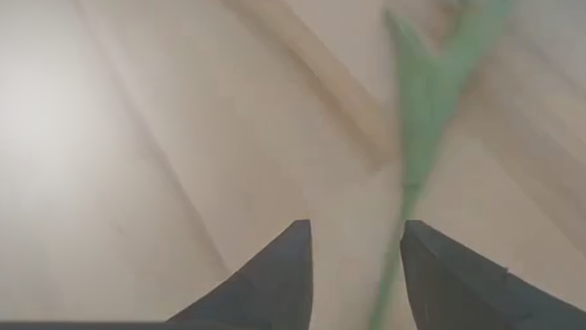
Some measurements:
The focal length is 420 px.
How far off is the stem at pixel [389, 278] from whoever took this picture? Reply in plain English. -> It's about 6.0 inches away.
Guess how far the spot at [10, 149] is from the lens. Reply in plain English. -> It's 8.5 inches away.
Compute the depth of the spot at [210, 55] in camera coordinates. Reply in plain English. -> The depth is 8.5 inches.
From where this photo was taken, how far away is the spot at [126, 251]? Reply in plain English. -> Approximately 7.1 inches.
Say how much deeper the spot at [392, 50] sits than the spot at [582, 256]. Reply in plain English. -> Estimated 2.1 inches.
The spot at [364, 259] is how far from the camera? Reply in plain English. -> It's roughly 6.2 inches from the lens.
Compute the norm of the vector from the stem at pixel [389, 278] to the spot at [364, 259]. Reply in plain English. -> ~0.5 inches
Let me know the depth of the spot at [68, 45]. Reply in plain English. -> Estimated at 9.5 inches.
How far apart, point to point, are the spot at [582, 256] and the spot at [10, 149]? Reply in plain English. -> About 10.2 inches.
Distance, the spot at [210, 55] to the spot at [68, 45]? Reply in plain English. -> I'd say 3.4 inches.
